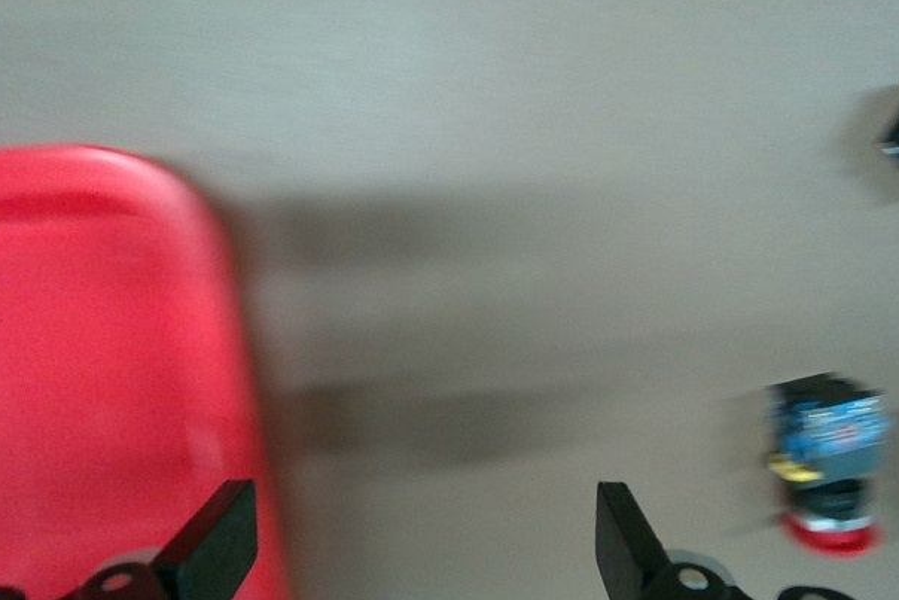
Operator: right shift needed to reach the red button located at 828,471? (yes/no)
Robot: yes
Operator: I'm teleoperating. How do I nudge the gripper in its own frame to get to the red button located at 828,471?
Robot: 17.4 centimeters right / 3.4 centimeters down / 9.1 centimeters forward
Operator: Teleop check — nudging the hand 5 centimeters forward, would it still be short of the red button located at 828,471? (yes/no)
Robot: yes
